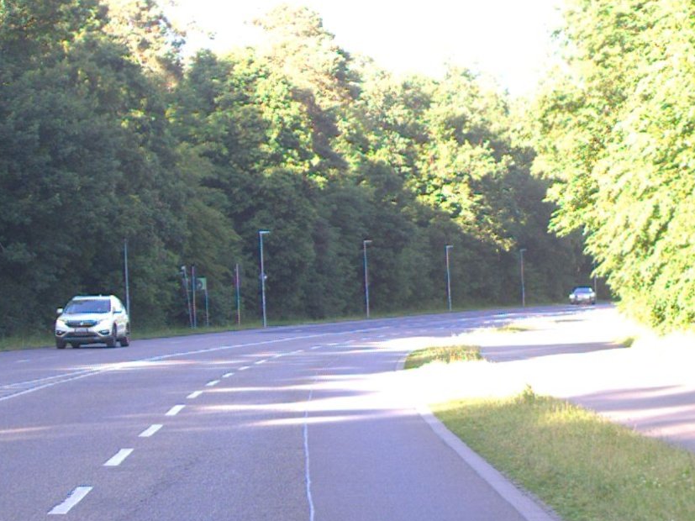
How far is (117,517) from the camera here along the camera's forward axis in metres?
19.8

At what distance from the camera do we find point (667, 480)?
22635 mm

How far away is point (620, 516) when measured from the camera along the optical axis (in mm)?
19752

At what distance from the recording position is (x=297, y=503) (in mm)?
21284

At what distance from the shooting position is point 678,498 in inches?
799

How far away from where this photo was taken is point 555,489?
902 inches
